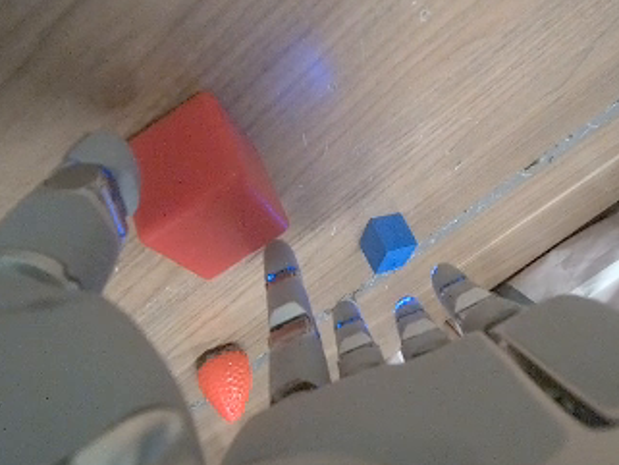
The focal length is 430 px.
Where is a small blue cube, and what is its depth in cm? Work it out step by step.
Position in the image: (390, 244)
Edges: (375, 217), (400, 267)
Size in the image = √((400 − 375)² + (267 − 217)²) = 56 px
Real size ≈ 3.4 cm
Distance = focal length × real size / size in the image = 430 × 3.4 / 56 = 26.1 cm
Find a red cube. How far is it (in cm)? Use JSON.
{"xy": [203, 188], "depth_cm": 14.0}
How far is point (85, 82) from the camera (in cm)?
13.5
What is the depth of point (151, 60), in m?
0.139
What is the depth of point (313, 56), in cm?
16.5
